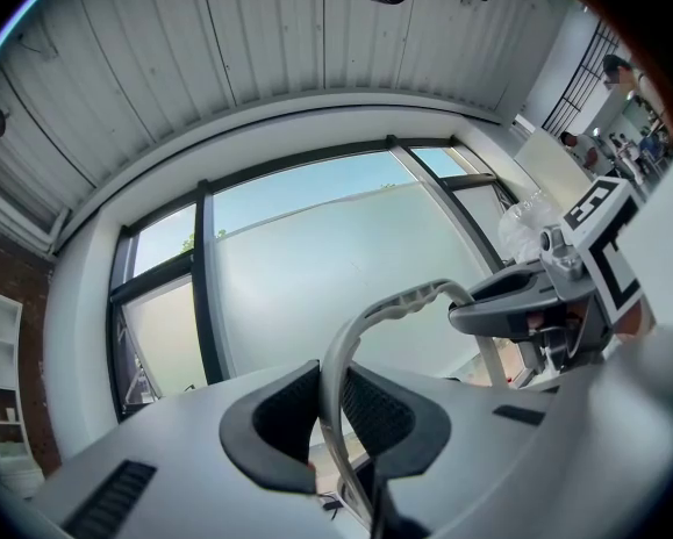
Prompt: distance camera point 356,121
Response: Around 115.5 centimeters

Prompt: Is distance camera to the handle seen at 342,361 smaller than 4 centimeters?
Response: No

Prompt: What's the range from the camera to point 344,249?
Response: Around 98.4 centimeters

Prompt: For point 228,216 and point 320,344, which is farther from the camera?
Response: Point 228,216

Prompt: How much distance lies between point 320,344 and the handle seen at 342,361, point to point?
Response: Around 76.5 centimeters

